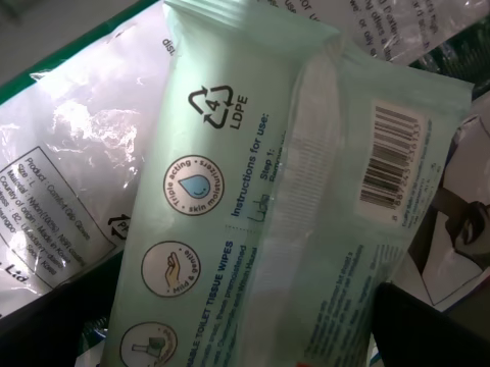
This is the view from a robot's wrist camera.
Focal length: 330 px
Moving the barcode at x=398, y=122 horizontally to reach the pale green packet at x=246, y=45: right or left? left
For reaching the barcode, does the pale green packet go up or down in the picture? down
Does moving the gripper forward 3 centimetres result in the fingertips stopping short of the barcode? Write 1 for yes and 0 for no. 0
